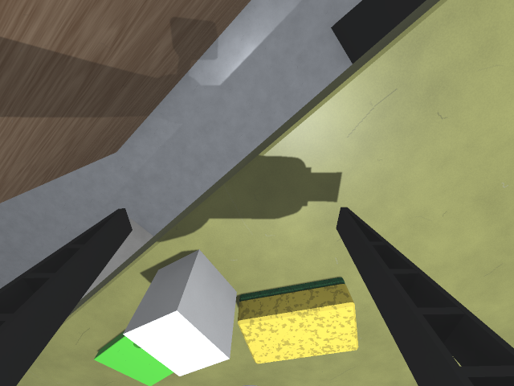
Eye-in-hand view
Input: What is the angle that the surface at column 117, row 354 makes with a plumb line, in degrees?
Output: approximately 90°
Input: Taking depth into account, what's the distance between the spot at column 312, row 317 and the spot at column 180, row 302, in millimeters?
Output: approximately 101 millimetres
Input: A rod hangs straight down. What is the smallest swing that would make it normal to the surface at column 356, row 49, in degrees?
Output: approximately 90°
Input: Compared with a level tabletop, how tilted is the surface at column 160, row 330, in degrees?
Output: approximately 0°
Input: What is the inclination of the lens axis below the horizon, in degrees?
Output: approximately 65°
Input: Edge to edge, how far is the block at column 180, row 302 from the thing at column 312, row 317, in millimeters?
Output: approximately 4 millimetres
